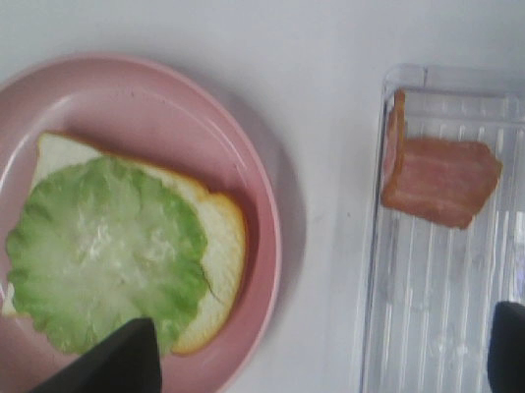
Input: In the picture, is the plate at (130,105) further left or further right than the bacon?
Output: left
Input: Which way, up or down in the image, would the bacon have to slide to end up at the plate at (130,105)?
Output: up
